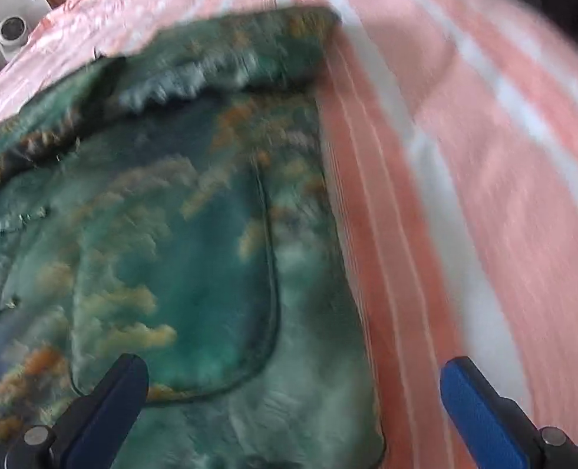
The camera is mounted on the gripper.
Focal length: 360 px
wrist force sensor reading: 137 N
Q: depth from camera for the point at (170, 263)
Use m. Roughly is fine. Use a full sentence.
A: The distance from the camera to the point at (170, 263) comes out to 0.20 metres.
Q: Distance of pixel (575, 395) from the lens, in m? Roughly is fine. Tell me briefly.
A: The distance between the lens and pixel (575, 395) is 0.12 metres.
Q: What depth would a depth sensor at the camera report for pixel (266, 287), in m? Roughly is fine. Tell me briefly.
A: Pixel (266, 287) sits 0.17 metres from the camera.
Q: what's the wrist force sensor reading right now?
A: 137 N
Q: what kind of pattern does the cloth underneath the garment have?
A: it has pink and white stripes.
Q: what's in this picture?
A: a folded green patterned piece of clothing with a pocket lies on pink and white striped fabric, with gripper fingers at the bottom corners.
